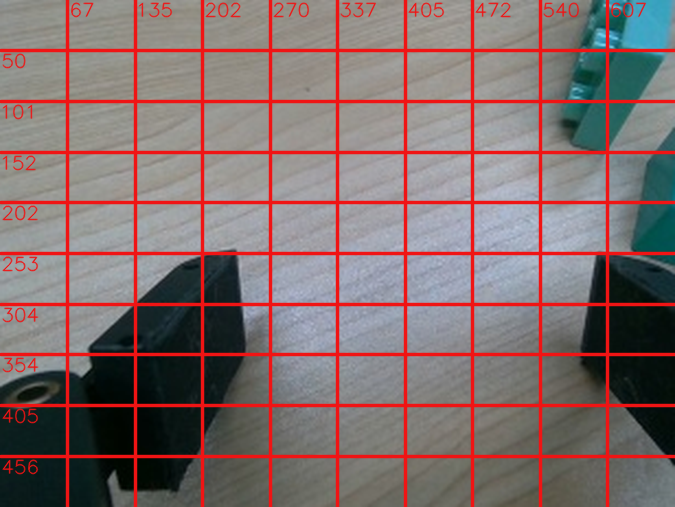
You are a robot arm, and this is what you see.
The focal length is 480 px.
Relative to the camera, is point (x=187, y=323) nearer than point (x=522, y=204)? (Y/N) Y
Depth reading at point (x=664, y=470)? ~0.088 meters
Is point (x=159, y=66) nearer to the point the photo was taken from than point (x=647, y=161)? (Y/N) N
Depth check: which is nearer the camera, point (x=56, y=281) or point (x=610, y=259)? Point (x=610, y=259)
